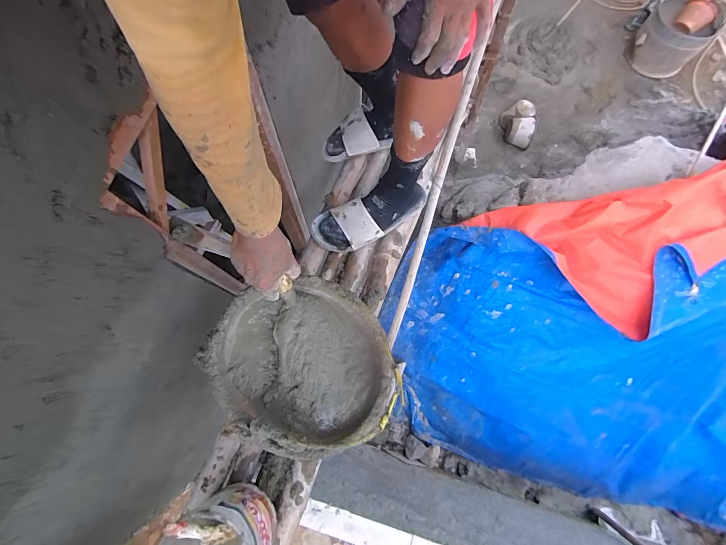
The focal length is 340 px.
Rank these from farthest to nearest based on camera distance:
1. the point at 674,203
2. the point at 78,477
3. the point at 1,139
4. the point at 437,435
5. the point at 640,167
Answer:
1. the point at 437,435
2. the point at 640,167
3. the point at 674,203
4. the point at 78,477
5. the point at 1,139

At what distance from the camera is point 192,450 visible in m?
1.151

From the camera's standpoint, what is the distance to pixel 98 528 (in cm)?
77.1

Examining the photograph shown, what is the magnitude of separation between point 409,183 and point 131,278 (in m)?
0.562

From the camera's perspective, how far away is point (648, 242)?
1.626 metres

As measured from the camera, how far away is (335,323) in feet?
1.817

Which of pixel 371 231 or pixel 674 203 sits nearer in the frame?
pixel 371 231

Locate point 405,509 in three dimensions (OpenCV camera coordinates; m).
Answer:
(0.196, 1.086, 1.549)

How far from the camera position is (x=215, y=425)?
1.246 meters

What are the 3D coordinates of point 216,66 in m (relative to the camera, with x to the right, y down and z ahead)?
(-0.121, -0.171, 0.280)

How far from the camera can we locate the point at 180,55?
0.256m

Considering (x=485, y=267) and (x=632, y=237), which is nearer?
(x=632, y=237)

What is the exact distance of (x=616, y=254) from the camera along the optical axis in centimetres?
171.0

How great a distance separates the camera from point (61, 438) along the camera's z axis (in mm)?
584

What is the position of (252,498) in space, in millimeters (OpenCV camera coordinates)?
(-187, 384, 574)

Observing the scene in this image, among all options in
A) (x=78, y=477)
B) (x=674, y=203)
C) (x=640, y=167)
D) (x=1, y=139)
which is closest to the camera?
(x=1, y=139)

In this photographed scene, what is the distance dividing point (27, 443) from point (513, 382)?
2179 mm

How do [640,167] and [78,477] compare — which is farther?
[640,167]

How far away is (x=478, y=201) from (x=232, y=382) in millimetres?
2072

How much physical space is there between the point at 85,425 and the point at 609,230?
212.6cm

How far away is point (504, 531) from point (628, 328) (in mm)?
1205

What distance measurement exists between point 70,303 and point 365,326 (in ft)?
1.478

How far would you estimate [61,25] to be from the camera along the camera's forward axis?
385 mm
